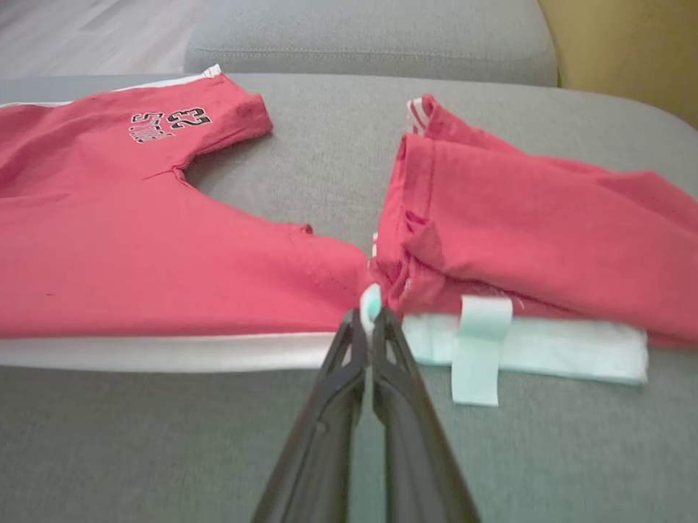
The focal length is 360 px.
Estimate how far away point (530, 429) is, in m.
0.18
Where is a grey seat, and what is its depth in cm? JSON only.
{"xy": [420, 38], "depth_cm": 47.4}
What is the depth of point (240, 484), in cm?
16.6
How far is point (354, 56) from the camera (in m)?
0.48
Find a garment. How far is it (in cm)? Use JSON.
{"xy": [585, 240], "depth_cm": 19.9}
